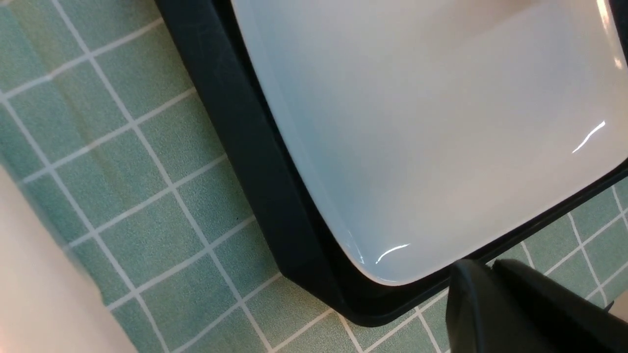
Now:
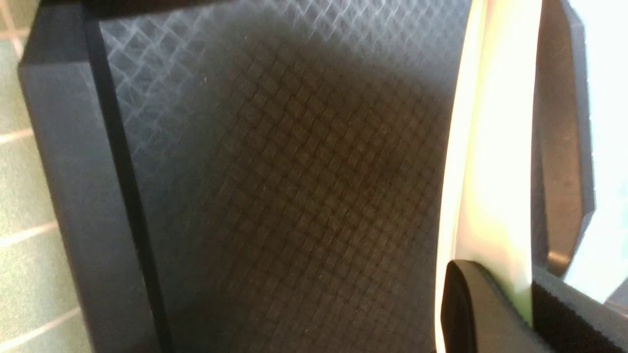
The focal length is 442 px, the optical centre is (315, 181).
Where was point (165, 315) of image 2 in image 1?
[290, 159]
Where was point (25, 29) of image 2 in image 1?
out of view
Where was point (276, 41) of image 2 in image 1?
out of view
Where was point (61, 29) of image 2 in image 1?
out of view
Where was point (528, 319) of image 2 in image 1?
on the gripper
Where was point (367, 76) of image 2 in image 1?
out of view
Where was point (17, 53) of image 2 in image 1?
out of view
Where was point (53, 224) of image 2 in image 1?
[192, 90]
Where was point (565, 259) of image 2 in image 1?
out of view
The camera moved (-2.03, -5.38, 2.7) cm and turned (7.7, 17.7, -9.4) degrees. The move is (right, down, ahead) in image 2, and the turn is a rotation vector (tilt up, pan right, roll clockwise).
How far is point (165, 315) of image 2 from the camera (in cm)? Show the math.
Match in image 1: (290, 159)
Lens distortion: small
Without the rotation = (290, 159) rotated by (-7.7, -17.7, 9.4) degrees = (145, 203)
Parallax in y = 203 - 315 = -112 px
Pixels from centre = 203 - 181 = 22 px
Depth = (focal length · move down - pixels from centre · move ahead) / parallax = (442 · (-5.38) - 22 · 2.7) / (-112) = (-2377.96 - 59.4) / (-112) = -2437.36 / (-112) = 21.8 cm
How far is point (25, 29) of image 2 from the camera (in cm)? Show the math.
Match in image 1: out of view, so can't triangulate
Estimated depth ≈ 18.3 cm
